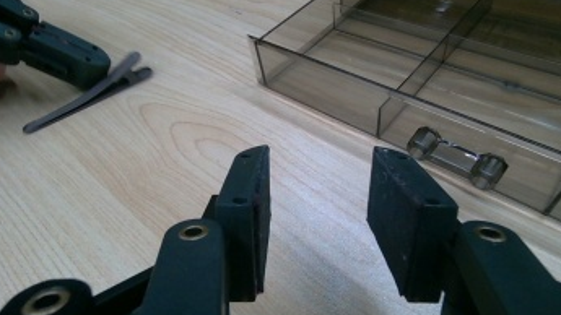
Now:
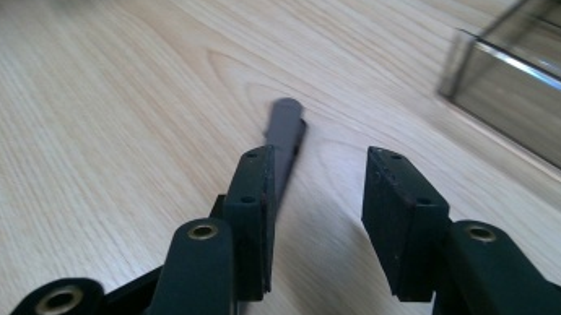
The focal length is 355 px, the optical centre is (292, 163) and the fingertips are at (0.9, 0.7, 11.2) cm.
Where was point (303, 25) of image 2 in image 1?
[175, 54]
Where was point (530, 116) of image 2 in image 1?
[318, 88]
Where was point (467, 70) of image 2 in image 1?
[262, 62]
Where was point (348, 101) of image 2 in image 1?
[197, 96]
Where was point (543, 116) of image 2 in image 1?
[328, 88]
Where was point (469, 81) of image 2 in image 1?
[274, 71]
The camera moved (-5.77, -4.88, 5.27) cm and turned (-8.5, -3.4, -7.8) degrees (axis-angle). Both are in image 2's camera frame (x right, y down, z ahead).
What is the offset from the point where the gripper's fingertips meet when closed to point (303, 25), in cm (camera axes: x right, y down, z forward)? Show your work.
In image 1: (175, 54)
Lens distortion: small
With the camera's turn undone = (175, 54) rotated by (8.5, 3.4, 7.8) degrees = (212, -19)
Disparity in x = 212 - 303 = -91 px
Pixels from centre = 212 - 292 = -80 px
Depth = (focal length * move right - pixels from centre * move ahead) / disparity = (355 * (-5.77) - (-80) * 5.27) / (-91) = (-2048.35 - (-421.6)) / (-91) = -1626.75 / (-91) = 17.9 cm
Right of the camera = (x - centre x) * depth / focal length = (303 - 292) * 17.9 / 355 = 0.6 cm
Down from the camera = (y - centre y) * depth / focal length = (25 - 163) * 17.9 / 355 = -7.0 cm
Offset = (right, down, depth) - fingertips = (0.6, -7.0, 17.9) - (0.9, 0.7, 11.2) = (-0.3, -7.7, 6.7) cm
Between the fingers? no
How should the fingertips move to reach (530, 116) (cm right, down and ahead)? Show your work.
In image 1: (318, 88)
Lens distortion: small
With the camera's turn undone = (318, 88) rotated by (8.5, 3.4, 7.8) degrees = (355, 36)
Disparity in x = 355 - 530 = -175 px
Pixels from centre = 355 - 292 = 63 px
Depth = (focal length * move right - pixels from centre * move ahead) / disparity = (355 * (-5.77) - 63 * 5.27) / (-175) = (-2048.35 - 332.01) / (-175) = -2380.36 / (-175) = 13.6 cm
Right of the camera ≈ 9.3 cm
Down from the camera ≈ -1.8 cm
Offset = (right, down, depth) - fingertips = (9.3, -1.8, 13.6) - (0.9, 0.7, 11.2) = (8.4, -2.5, 2.4) cm
Between the fingers? no
